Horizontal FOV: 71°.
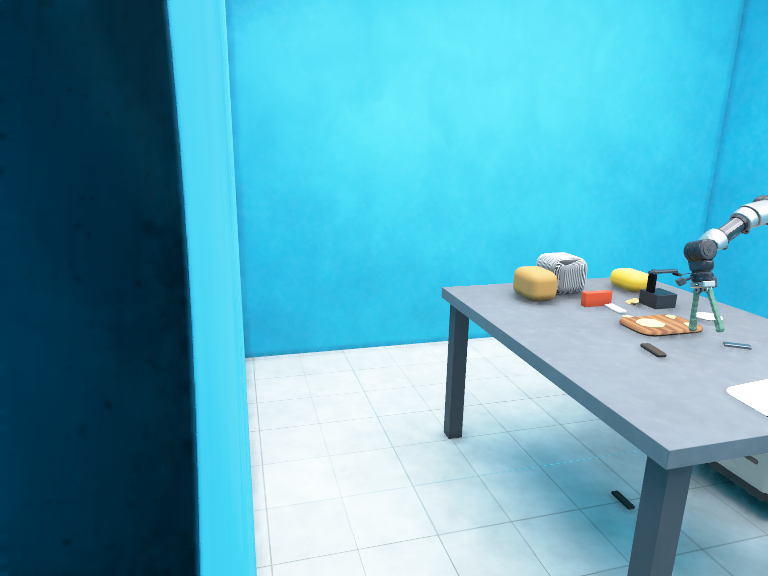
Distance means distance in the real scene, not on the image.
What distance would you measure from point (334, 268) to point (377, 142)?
0.851m

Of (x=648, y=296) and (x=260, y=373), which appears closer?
(x=648, y=296)

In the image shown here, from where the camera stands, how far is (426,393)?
3.084 m

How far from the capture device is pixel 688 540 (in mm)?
1974

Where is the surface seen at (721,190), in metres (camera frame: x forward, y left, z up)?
(4.070, -2.555, 0.738)

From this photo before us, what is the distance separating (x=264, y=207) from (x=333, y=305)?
78.5 cm

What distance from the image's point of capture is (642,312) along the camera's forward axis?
2.170 metres

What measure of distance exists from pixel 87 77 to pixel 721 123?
15.689 feet

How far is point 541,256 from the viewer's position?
2.445 meters

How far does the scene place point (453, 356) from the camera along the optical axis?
2.499 meters

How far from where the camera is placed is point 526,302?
2278 millimetres

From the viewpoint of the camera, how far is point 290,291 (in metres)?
3.494

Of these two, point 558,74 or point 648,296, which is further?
point 558,74

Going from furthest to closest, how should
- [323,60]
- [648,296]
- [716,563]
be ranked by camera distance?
[323,60] > [648,296] > [716,563]

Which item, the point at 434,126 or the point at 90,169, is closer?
the point at 90,169

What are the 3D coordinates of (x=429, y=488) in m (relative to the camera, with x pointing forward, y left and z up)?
(2.243, -0.190, -0.837)

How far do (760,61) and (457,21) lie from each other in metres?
2.186

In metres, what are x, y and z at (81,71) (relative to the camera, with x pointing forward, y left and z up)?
(0.195, 0.110, 0.079)

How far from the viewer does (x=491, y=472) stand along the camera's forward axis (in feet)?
7.740

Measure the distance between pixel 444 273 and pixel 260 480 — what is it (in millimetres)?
1975

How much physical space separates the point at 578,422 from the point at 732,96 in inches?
112.10

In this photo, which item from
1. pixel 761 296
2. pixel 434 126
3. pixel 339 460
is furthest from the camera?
pixel 761 296

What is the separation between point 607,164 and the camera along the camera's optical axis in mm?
3860
